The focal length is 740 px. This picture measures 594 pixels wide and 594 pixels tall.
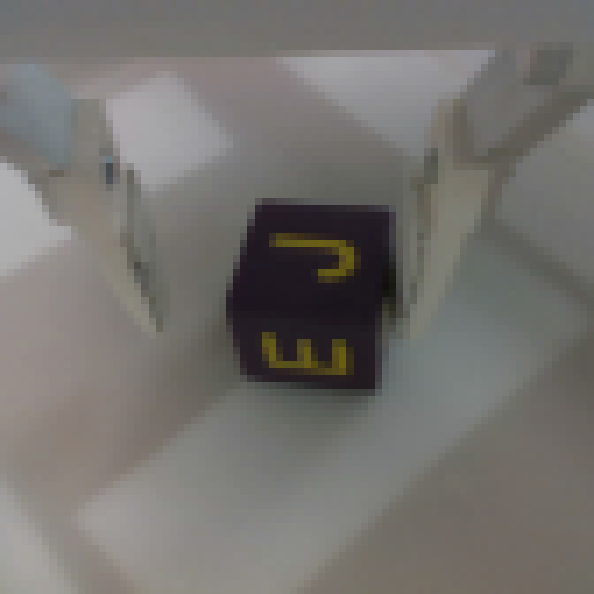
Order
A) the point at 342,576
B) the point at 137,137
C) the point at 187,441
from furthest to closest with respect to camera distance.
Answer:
the point at 137,137 → the point at 187,441 → the point at 342,576

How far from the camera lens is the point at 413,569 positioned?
6.92 inches

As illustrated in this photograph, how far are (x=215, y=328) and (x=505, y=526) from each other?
9.5 cm

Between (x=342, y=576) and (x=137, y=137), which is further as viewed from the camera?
(x=137, y=137)

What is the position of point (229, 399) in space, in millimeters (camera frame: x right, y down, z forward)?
(-20, 28, 203)

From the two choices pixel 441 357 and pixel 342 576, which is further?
pixel 441 357

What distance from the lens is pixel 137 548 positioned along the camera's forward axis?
0.590 ft

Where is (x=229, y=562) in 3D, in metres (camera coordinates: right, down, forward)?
(-0.018, 0.063, 0.177)

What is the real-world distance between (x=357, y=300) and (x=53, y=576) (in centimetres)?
9.6

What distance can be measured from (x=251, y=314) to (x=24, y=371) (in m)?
0.074

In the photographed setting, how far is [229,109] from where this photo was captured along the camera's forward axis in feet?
0.900

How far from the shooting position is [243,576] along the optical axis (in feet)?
0.575

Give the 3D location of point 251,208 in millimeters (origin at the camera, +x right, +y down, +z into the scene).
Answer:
(-18, -30, 245)

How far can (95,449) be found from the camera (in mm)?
195

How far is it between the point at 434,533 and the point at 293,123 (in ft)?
0.504

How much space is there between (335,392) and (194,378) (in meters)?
0.039

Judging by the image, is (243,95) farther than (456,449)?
Yes

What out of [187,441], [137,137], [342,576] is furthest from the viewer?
[137,137]

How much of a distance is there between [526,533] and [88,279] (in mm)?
143

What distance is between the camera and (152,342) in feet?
0.702

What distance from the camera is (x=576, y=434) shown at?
19.5 centimetres

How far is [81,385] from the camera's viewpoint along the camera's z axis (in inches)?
8.12

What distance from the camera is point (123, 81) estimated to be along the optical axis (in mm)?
284
